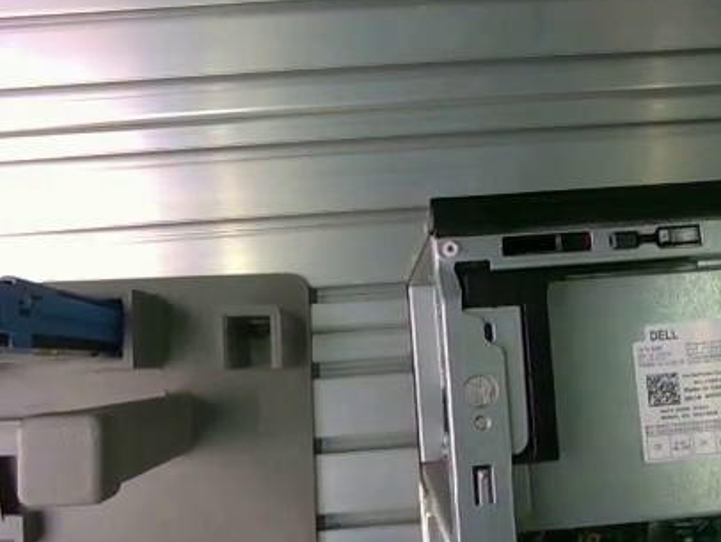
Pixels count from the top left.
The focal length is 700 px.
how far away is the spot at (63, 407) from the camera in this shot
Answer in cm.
36.5 cm.
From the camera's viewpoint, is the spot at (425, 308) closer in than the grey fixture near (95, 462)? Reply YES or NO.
NO.
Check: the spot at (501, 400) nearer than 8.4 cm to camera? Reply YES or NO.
NO.
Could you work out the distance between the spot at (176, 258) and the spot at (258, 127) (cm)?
8.3 cm.
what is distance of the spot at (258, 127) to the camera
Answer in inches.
15.2 in.
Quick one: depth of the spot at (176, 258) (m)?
0.380 m.
